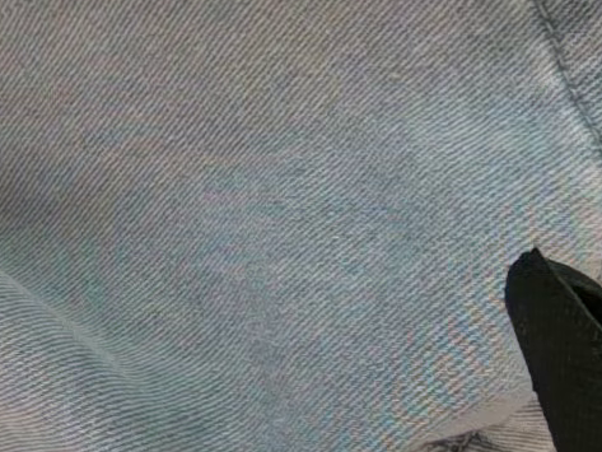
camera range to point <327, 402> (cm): 18
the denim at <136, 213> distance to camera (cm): 20
